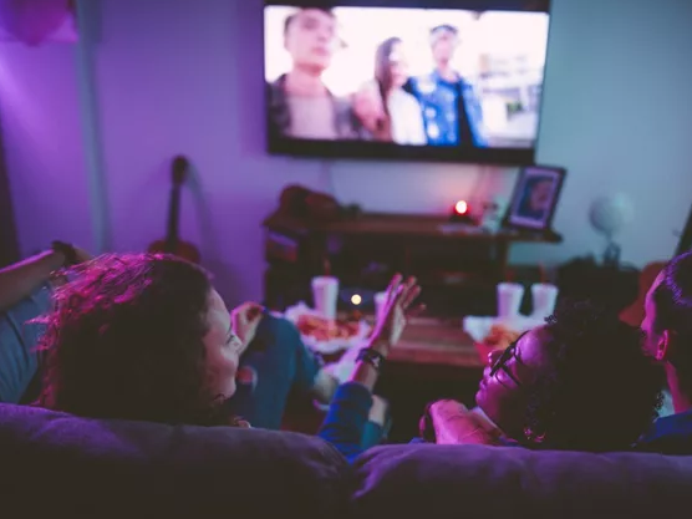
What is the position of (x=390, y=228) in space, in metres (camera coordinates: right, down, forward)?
(0.22, -0.15, 2.95)

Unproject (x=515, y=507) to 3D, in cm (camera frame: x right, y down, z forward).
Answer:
(21, 30, 73)

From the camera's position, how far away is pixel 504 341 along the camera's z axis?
6.62ft

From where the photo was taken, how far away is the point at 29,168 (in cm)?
340

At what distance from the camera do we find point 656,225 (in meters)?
3.23

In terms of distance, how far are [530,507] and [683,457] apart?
0.26m

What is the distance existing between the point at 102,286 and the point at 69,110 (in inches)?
106

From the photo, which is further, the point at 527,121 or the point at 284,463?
the point at 527,121

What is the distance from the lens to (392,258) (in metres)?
3.09

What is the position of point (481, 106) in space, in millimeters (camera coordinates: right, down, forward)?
(676, -765, 2993)

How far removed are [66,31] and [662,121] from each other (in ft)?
10.1

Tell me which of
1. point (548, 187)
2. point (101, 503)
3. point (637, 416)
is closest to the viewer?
point (101, 503)

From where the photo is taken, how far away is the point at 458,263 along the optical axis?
2.95 meters

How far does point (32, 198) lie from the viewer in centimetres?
345

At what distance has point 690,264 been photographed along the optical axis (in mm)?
1201

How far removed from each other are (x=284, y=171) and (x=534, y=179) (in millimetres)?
1348

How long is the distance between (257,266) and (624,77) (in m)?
2.25

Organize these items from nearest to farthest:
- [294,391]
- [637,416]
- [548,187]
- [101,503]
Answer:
1. [101,503]
2. [637,416]
3. [294,391]
4. [548,187]

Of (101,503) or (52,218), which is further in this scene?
(52,218)

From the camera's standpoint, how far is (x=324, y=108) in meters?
3.11

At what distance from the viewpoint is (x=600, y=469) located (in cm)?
77

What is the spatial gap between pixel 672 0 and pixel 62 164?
3.26m

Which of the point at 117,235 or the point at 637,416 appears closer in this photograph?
the point at 637,416
